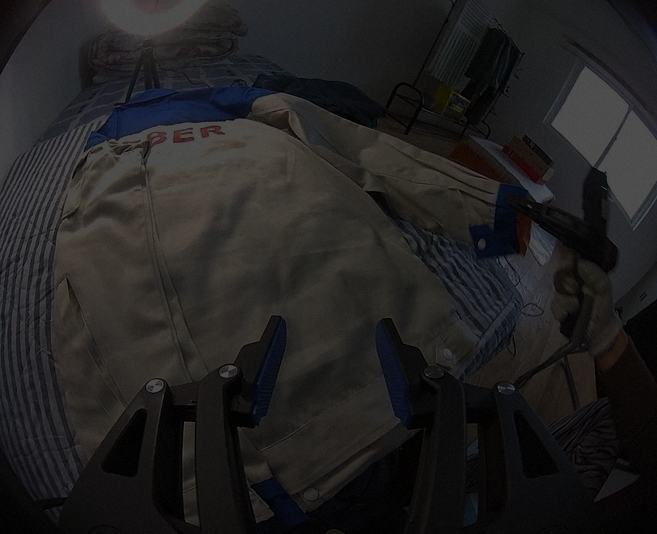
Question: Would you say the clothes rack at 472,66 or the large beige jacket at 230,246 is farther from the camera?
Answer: The clothes rack

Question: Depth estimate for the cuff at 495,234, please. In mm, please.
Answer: 310 mm

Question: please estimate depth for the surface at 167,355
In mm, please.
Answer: 168 mm

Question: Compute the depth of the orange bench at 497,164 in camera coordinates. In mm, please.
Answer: 1390 mm

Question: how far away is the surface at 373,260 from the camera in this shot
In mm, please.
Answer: 316 mm

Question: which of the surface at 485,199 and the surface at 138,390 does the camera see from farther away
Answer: The surface at 485,199

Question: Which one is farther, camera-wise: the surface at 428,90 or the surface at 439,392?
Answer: The surface at 428,90

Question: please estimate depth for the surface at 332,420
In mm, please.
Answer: 186 mm

